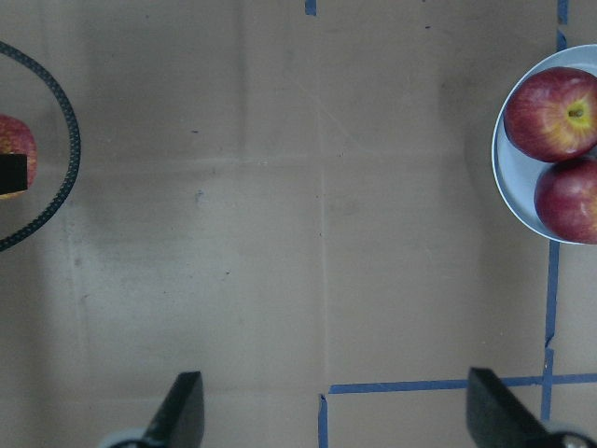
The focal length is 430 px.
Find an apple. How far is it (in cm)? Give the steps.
Location: (550, 114)
Edges: (550, 68), (550, 161)
Apparent size = 161 − 68 = 93 px
Real size ≈ 7.7 cm
Distance = focal length × real size ÷ apparent size = 430 × 7.7 ÷ 93 = 35.6 cm
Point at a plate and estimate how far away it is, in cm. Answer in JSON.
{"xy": [517, 172], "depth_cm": 41.1}
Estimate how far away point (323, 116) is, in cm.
41.1
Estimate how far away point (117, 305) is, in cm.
43.3
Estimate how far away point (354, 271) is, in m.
0.43
